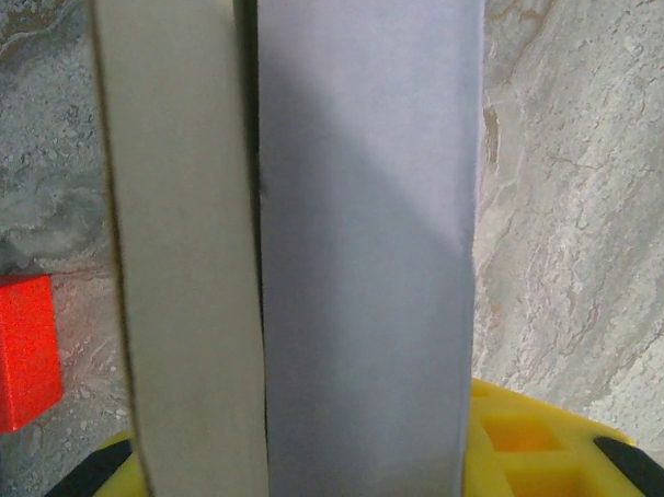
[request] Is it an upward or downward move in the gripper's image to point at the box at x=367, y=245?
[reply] Up
